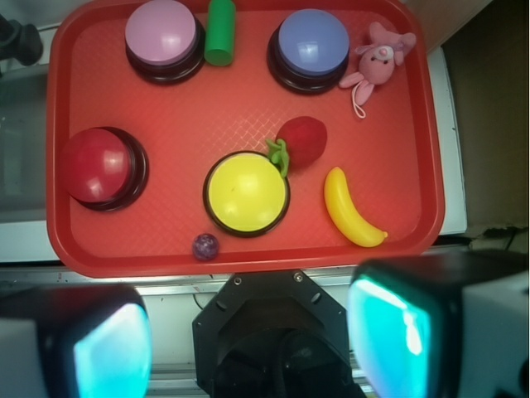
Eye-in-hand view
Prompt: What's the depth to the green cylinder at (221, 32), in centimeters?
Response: 27.0 cm.

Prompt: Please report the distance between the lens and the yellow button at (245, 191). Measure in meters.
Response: 0.250 m.

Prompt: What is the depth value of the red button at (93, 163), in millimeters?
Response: 241 mm.

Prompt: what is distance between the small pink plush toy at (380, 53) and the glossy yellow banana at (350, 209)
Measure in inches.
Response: 6.2 in.

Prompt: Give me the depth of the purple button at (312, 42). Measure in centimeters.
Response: 25.9 cm.

